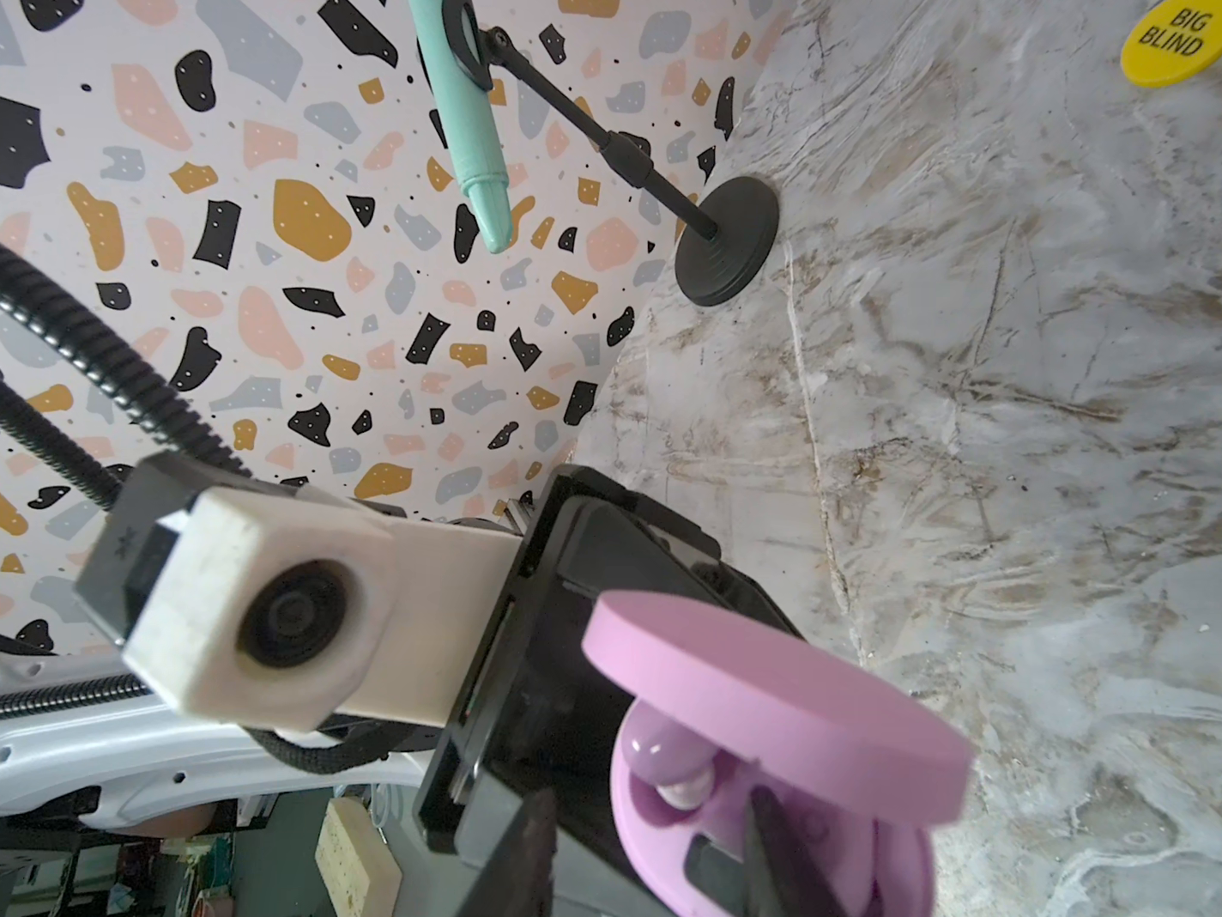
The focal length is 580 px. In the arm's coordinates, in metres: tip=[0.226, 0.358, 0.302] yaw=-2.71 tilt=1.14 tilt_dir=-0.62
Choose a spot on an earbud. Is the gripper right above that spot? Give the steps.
Earbud: at (662, 748)
Spot straight below the gripper: (695, 816)
Gap right in the image ≈ -0.003 m
Gap up in the image ≈ 0.010 m
Image right, in the arm's axes = (cos(yaw), sin(yaw)) = (cos(-2.71), sin(-2.71)) = (-0.908, -0.418)
Image up, in the arm's axes = (-sin(yaw), cos(yaw)) = (0.418, -0.908)
Move = gap right × image right + gap up × image up = -0.003 × (-0.908, -0.418) + 0.010 × (0.418, -0.908) = (0.007, -0.008) m
Goal = tip + move = (0.226, 0.358) + (0.007, -0.008) = (0.233, 0.350) m
Distance to move = √(0.007² + (-0.008)²) = 0.011 m
Lined up (within 0.02 m)? 0.011 < 0.02, so yes
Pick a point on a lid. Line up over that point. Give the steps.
Lid: at (774, 703)
Spot straight below the gripper: (695, 816)
Gap right in the image ≈ 0.035 m
Gap up in the image ≈ 0.014 m
Image right, in the arm's axes = (cos(yaw), sin(yaw)) = (cos(-2.71), sin(-2.71)) = (-0.908, -0.418)
Image up, in the arm's axes = (-sin(yaw), cos(yaw)) = (0.418, -0.908)
Move = gap right × image right + gap up × image up = 0.035 × (-0.908, -0.418) + 0.014 × (0.418, -0.908) = (-0.026, -0.027) m
Goal = tip + move = (0.226, 0.358) + (-0.026, -0.027) = (0.200, 0.331) m
Distance to move = √((-0.026)² + (-0.027)²) = 0.037 m
Already lined up (within 0.02 m)? 0.037 ≥ 0.02, so no
